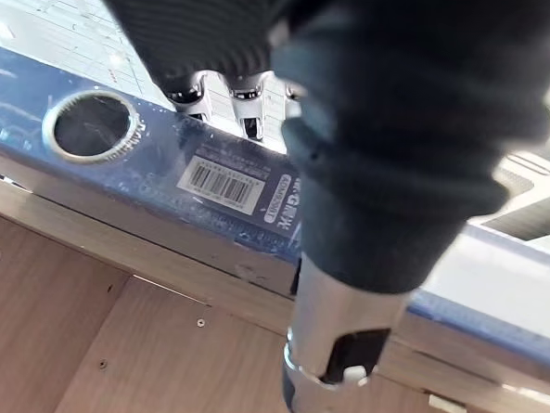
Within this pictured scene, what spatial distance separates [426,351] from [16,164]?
0.194 m

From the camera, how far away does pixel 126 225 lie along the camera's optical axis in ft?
0.477

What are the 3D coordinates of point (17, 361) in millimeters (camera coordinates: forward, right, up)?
(267, -243, -146)

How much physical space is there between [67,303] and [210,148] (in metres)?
0.290

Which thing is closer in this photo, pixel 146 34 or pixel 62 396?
pixel 146 34

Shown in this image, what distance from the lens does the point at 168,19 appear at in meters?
0.066

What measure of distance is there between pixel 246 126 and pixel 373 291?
0.146 m

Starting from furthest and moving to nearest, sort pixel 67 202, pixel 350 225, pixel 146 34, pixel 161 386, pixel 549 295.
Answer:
pixel 161 386
pixel 67 202
pixel 549 295
pixel 146 34
pixel 350 225

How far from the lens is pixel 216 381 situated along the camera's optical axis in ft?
1.136

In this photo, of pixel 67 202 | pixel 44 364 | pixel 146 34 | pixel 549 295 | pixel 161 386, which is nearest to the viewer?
pixel 146 34

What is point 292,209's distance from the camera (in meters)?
0.103

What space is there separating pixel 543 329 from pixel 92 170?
0.183 meters

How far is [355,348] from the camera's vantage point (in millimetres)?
66

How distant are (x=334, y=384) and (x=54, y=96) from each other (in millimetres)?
145

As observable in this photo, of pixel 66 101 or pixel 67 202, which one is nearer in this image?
pixel 66 101

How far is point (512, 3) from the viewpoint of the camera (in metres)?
0.033

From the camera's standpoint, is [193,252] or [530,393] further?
[530,393]

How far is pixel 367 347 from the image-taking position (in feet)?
0.217

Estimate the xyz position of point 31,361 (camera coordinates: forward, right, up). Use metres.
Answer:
(0.282, -0.242, -0.155)

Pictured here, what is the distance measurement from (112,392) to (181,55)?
16.45 inches

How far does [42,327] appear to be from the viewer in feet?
0.927

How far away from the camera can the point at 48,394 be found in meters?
0.313

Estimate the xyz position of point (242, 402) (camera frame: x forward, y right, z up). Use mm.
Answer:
(336, -39, -238)
